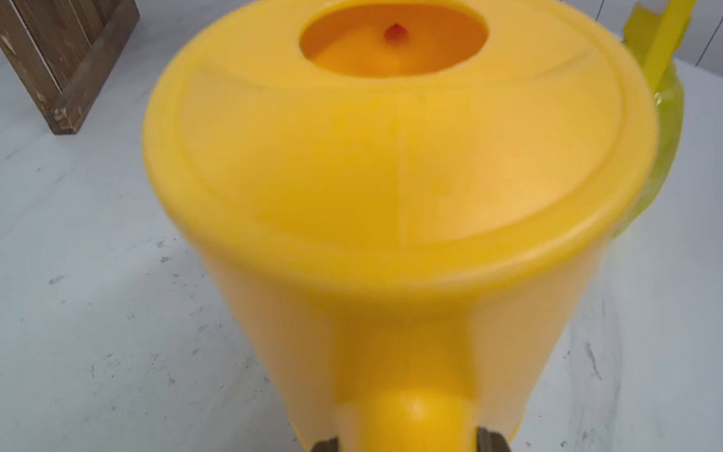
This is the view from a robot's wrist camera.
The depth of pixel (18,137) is 337 mm.
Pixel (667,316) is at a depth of 248 mm.
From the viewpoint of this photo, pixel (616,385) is 222 mm away.
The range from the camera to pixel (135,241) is 277 mm.
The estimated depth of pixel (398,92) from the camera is 78 mm.
